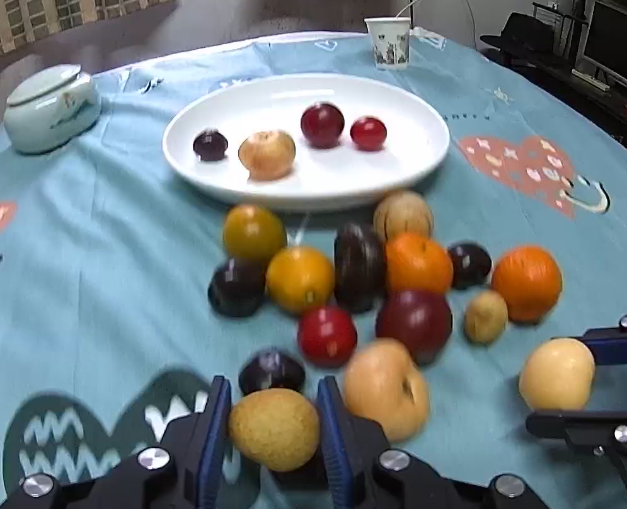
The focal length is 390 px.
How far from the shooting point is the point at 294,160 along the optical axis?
331 mm

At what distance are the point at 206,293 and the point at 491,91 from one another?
49.6 centimetres

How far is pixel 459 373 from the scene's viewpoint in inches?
7.58

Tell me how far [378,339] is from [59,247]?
245mm

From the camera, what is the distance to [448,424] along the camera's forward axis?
17.1cm

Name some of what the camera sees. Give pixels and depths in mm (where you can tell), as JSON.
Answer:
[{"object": "plate", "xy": [424, 165]}, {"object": "small pear", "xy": [274, 438], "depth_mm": 114}, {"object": "yellow apple", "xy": [557, 375], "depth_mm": 139}, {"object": "cloth", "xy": [71, 291], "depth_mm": 223}]

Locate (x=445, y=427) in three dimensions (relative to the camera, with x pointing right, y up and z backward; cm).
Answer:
(6.7, -8.3, -16.9)

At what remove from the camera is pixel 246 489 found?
0.470 feet

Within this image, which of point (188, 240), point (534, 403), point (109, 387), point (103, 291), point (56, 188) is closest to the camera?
point (534, 403)

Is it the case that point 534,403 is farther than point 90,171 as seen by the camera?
No

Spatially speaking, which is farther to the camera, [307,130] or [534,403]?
[307,130]

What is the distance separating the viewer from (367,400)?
15.1 centimetres

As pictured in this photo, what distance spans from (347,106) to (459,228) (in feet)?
0.685

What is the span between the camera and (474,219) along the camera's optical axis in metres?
0.284

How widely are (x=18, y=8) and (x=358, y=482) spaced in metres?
1.246

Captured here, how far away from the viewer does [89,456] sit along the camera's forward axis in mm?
145

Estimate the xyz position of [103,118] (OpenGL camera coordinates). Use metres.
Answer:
(-0.274, 0.189, -0.440)

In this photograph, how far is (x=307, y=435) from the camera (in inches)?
4.56
